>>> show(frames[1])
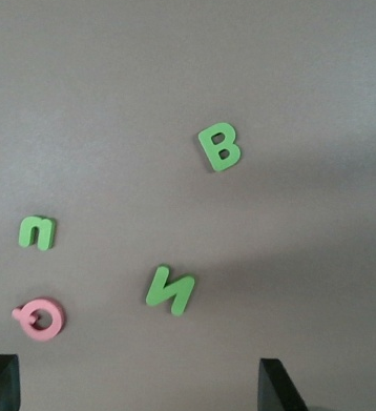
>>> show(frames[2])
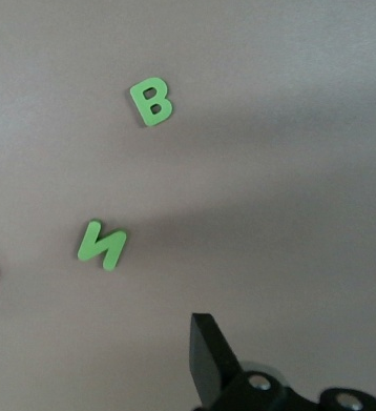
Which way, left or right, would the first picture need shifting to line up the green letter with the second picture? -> Left.
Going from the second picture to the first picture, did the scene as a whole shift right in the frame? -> Yes.
